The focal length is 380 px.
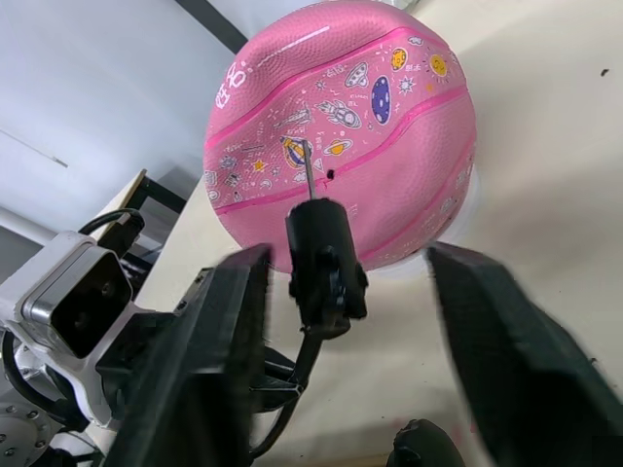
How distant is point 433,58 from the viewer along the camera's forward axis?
0.174m

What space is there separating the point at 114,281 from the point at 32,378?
0.091 metres

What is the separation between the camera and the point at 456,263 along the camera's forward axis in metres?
0.081

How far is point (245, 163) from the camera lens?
24.6cm

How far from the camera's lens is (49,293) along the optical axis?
0.154 meters

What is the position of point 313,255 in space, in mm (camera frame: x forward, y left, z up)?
(90, 0, -6)

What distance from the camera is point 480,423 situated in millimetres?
73

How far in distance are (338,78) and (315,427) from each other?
209 millimetres

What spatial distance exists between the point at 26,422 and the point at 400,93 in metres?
0.286

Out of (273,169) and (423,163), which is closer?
(423,163)

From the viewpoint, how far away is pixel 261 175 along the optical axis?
249mm

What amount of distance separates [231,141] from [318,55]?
0.074 metres

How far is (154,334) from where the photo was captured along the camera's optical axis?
0.189 metres

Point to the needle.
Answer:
(309, 171)

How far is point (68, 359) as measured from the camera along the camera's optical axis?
0.177 meters

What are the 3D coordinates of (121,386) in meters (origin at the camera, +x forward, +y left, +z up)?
(0.181, 0.093, -0.076)

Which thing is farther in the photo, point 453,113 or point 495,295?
point 453,113
